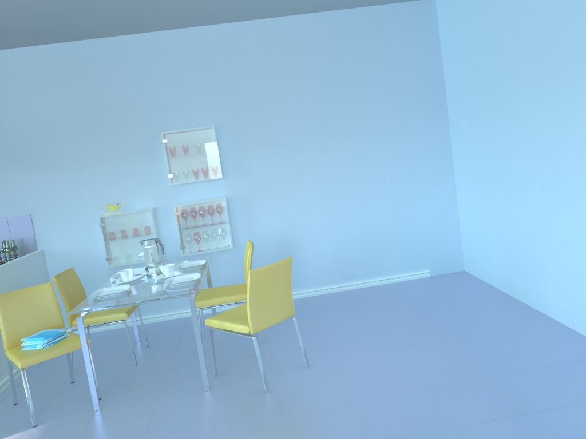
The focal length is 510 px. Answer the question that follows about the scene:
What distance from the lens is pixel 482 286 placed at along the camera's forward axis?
4.22 m

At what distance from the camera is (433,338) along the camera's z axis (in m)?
3.26

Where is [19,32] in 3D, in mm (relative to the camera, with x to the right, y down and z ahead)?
(-2079, -1419, 3853)

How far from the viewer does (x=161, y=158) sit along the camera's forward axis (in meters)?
4.43

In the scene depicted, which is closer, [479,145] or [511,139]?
[511,139]

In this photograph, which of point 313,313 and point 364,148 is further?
point 364,148

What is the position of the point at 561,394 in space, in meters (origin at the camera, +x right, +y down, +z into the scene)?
(1.26, 0.82, 2.37)

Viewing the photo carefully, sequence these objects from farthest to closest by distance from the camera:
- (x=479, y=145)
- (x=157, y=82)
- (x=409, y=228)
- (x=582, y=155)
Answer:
1. (x=409, y=228)
2. (x=157, y=82)
3. (x=479, y=145)
4. (x=582, y=155)

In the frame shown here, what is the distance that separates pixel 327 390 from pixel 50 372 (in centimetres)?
213

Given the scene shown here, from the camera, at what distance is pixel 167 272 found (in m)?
3.41

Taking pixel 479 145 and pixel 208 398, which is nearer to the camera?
pixel 208 398

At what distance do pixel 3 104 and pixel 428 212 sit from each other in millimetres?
3833

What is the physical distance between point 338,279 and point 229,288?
4.14 feet

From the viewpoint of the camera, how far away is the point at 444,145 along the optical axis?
4671 millimetres

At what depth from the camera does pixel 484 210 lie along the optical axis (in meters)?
4.15

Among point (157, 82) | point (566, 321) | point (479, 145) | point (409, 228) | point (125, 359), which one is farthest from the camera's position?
point (409, 228)

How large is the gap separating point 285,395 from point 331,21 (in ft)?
10.5

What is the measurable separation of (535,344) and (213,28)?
3472 mm

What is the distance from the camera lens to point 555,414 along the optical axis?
2.21 meters

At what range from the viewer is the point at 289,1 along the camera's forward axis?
403 cm

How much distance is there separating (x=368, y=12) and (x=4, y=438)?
413cm

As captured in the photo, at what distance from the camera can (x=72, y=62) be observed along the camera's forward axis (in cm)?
428

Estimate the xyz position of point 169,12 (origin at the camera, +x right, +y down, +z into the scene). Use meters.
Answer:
(-0.94, -1.58, 3.87)
